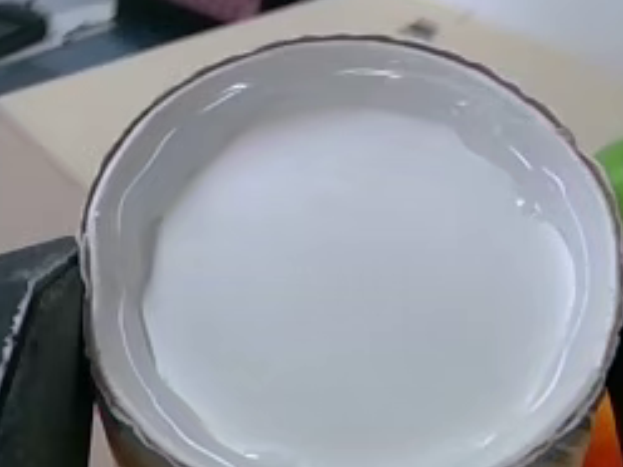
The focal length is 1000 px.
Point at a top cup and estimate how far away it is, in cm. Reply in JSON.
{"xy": [352, 252], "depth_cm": 9.8}
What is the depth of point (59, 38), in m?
1.239
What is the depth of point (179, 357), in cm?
9.3
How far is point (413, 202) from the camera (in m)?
0.100
